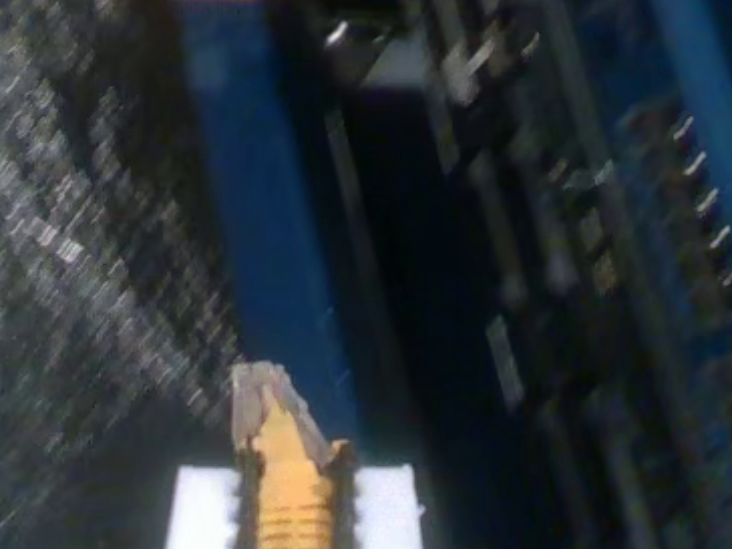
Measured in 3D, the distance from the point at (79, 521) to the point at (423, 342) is 18 centimeters.
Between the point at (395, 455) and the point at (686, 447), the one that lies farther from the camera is the point at (395, 455).
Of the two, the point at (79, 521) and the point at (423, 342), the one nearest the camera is the point at (79, 521).
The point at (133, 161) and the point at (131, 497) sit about 15 centimeters from each other.
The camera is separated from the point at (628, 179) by 46 centimeters.
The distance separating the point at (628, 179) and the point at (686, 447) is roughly 10 centimeters.
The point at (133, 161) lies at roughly 55 centimeters from the camera.
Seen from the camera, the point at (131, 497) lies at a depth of 52 centimeters.
